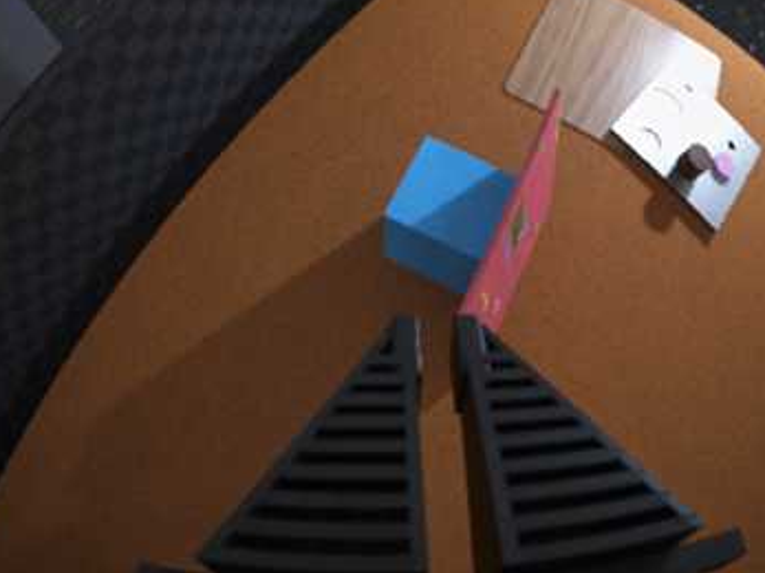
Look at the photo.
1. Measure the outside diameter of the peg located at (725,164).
3 cm
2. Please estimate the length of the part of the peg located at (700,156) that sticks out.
3 cm
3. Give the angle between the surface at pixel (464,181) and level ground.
0°
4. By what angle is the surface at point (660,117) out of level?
5°
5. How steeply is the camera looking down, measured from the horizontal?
78°
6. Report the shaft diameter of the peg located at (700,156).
3 cm
